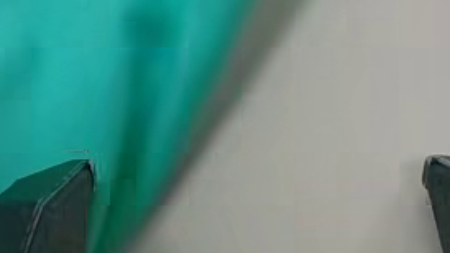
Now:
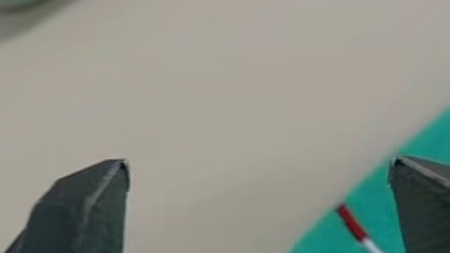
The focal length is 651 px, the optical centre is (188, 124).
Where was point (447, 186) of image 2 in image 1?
on the gripper
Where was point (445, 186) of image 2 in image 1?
on the gripper
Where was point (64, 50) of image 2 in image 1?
out of view
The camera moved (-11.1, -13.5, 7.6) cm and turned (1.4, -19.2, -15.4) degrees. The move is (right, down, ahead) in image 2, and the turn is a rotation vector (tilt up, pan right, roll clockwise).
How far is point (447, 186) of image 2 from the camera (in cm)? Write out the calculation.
In image 1: it moves with the camera, so can't triangulate
Depth: about 8.1 cm
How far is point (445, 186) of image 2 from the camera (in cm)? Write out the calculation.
In image 1: it moves with the camera, so can't triangulate
Depth: about 8.1 cm
